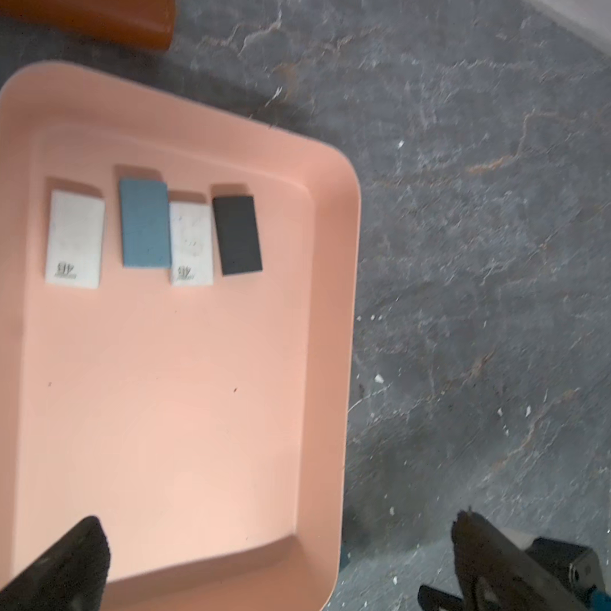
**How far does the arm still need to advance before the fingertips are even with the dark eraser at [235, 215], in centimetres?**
17.1 cm.

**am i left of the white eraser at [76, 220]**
No.

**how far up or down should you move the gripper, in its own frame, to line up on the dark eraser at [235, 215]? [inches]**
1.6 in up.

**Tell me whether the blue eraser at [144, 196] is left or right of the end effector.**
Left.

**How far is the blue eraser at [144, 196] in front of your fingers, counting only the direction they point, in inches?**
6.0 in.

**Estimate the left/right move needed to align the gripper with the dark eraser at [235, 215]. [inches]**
1.1 in to the left.

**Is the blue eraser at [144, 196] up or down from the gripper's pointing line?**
Up.

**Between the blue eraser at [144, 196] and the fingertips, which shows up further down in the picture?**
The fingertips.

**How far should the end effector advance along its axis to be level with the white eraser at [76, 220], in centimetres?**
13.2 cm.

